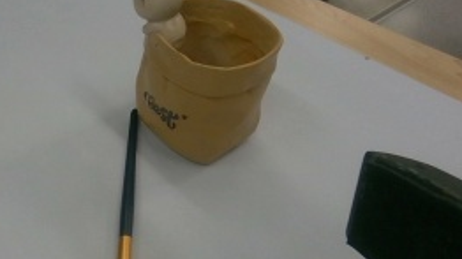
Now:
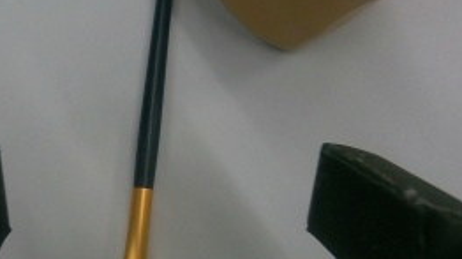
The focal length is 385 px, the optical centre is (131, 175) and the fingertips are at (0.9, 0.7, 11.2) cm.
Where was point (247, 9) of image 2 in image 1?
[176, 140]
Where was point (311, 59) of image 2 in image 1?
[221, 170]
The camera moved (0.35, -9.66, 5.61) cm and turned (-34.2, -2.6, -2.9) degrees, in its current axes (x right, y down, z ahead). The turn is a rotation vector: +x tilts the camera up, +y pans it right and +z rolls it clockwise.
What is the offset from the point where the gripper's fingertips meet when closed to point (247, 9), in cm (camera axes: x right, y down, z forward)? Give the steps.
Match in image 1: (176, 140)
Lens distortion: small
Corrected for the turn = (176, 140) rotated by (34.2, 2.6, 2.9) degrees = (219, -139)
Disparity in y = -139 − 9 = -148 px
Pixels from centre = -139 − 175 = -314 px
Depth = (focal length × move down − pixels from centre × move ahead) ÷ disparity = (385 × (-9.66) − (-314) × 5.61) ÷ (-148) = (-3719.1 − (-1761.54)) ÷ (-148) = -1957.56 ÷ (-148) = 13.2 cm
Right of the camera = (x − centre x) × depth ÷ focal length = (247 − 131) × 13.2 ÷ 385 = 4.0 cm
Down from the camera = (y − centre y) × depth ÷ focal length = (9 − 175) × 13.2 ÷ 385 = -5.7 cm
Offset = (right, down, depth) − fingertips = (4.0, -5.7, 13.2) − (0.9, 0.7, 11.2) = (3.1, -6.4, 2.0) cm
Between the fingers? no
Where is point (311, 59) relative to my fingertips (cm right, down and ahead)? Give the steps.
Match in image 1: (221, 170)
Lens distortion: small
Corrected for the turn = (221, 170) rotated by (34.2, 2.6, 2.9) degrees = (269, -89)
Disparity in y = -89 − 59 = -148 px
Pixels from centre = -89 − 175 = -264 px
Depth = (focal length × move down − pixels from centre × move ahead) ÷ disparity = (385 × (-9.66) − (-264) × 5.61) ÷ (-148) = (-3719.1 − (-1481.04)) ÷ (-148) = -2238.06 ÷ (-148) = 15.1 cm
Right of the camera = (x − centre x) × depth ÷ focal length = (311 − 131) × 15.1 ÷ 385 = 7.1 cm
Down from the camera = (y − centre y) × depth ÷ focal length = (59 − 175) × 15.1 ÷ 385 = -4.5 cm
Offset = (right, down, depth) − fingertips = (7.1, -4.5, 15.1) − (0.9, 0.7, 11.2) = (6.2, -5.2, 3.9) cm
Between the fingers? no
